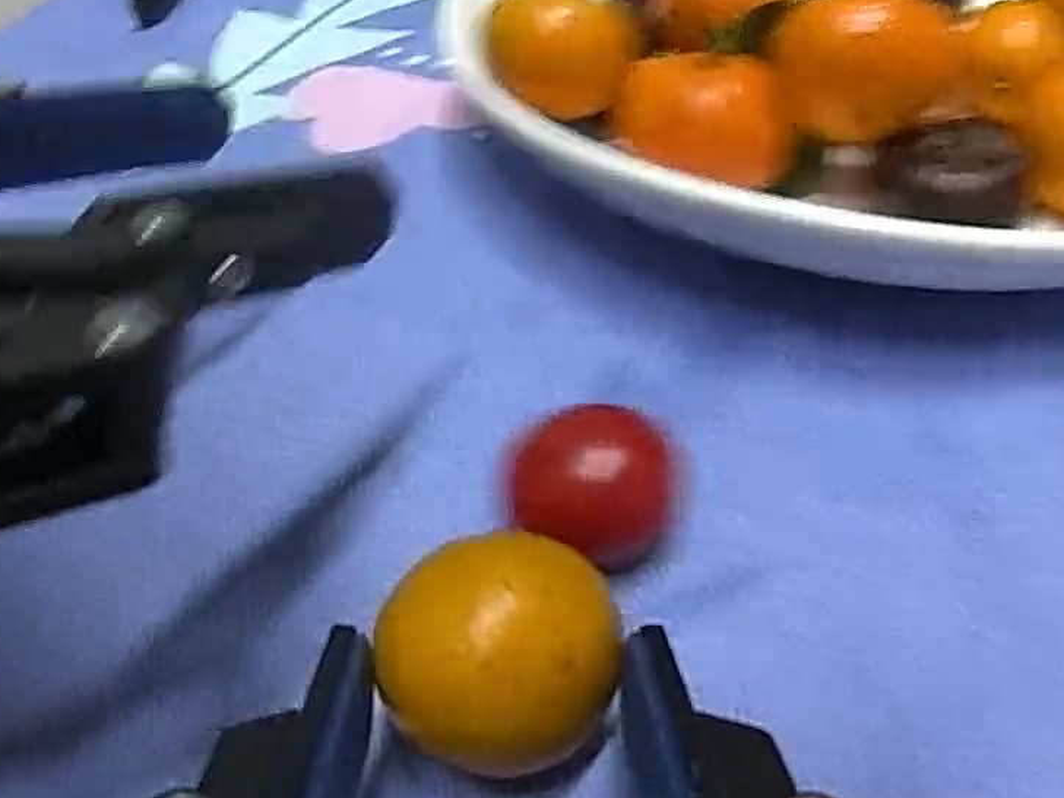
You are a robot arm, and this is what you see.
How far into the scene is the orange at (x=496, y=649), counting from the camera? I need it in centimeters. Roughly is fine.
Roughly 11 centimeters
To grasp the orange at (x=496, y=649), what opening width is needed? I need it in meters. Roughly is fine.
Roughly 0.03 meters
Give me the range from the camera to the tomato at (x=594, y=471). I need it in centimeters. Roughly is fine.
Roughly 15 centimeters
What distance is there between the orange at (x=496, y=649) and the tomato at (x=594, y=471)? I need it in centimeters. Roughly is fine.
Roughly 4 centimeters
